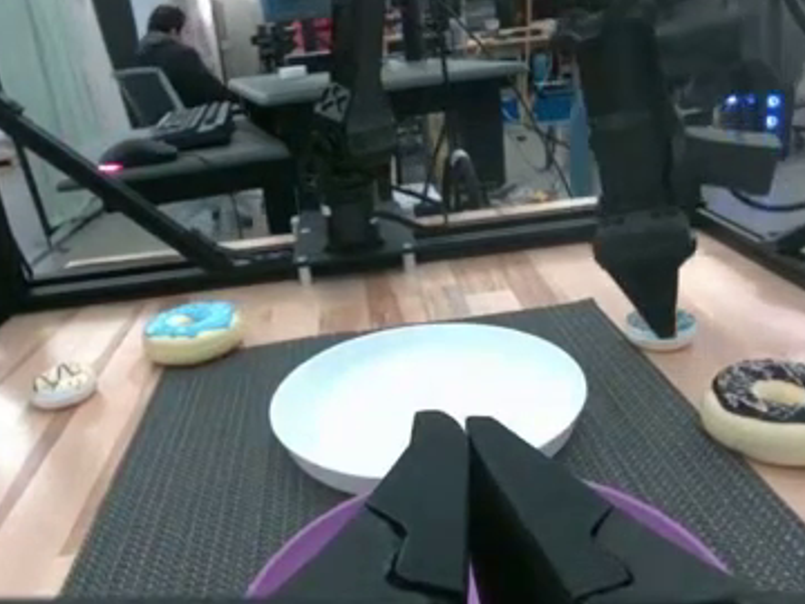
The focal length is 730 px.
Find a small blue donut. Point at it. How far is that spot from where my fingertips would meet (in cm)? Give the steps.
Where the fingertips would meet: at (468, 442), depth ≈ 10.9 cm
Small blue donut: at (191, 321), depth ≈ 59.4 cm
Ahead = object depth - fingertip depth = 59.4 - 10.9 = 48.5 cm
Right of the fingertips ≈ -18.0 cm
Down from the fingertips ≈ -1.7 cm
Distance = √(ahead² + right² + down²) = √(48.5² + (-18.0)² + (-1.7)²) = 51.8 cm
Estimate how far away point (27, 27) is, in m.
3.452
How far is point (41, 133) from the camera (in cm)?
68.2
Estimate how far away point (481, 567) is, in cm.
8.9
